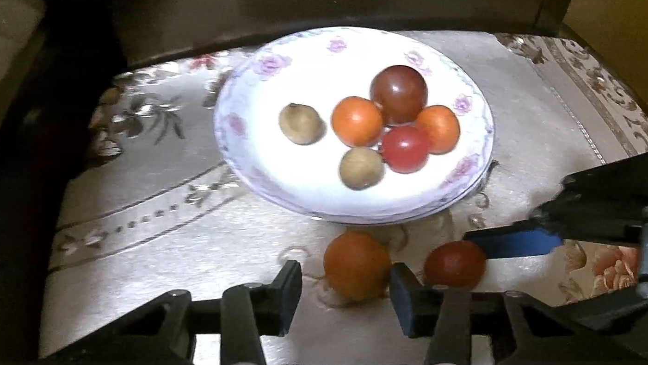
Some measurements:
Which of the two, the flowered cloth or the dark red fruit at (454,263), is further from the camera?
The flowered cloth
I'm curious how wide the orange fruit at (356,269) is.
3.0cm
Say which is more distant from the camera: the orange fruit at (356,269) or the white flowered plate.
The white flowered plate
